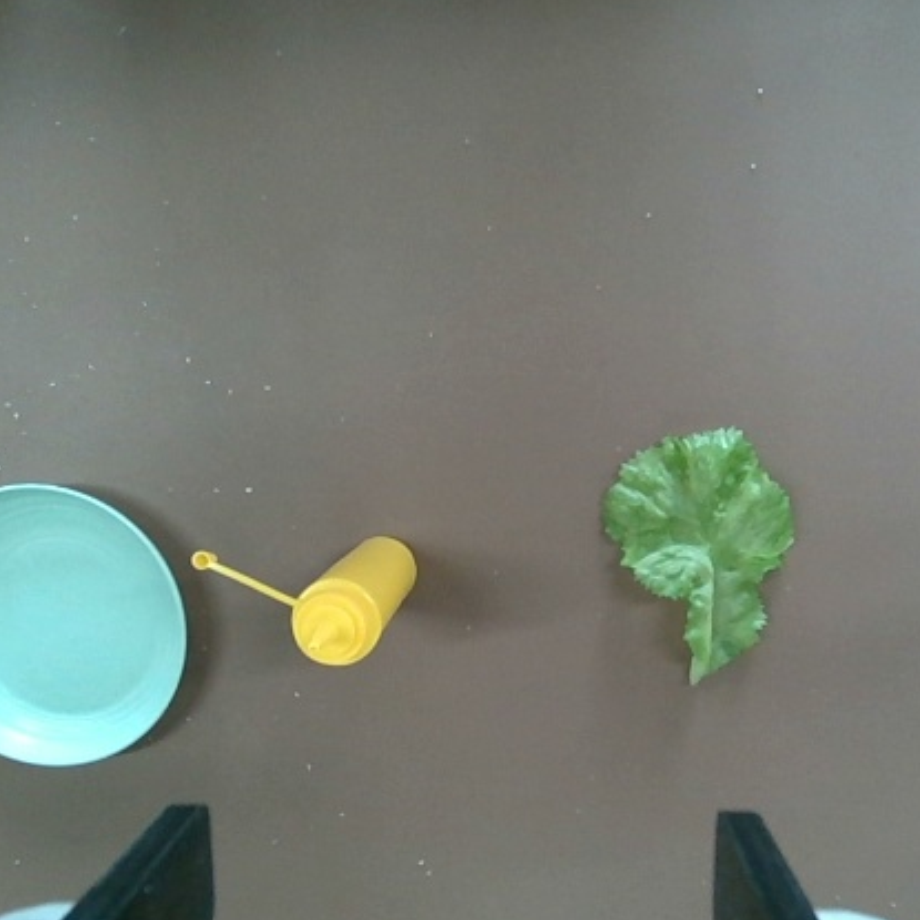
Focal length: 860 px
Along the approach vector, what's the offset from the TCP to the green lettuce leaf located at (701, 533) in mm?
409
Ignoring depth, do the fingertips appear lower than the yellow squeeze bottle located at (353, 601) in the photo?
yes
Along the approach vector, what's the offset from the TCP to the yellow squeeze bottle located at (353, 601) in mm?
284
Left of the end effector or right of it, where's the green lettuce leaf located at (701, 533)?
right
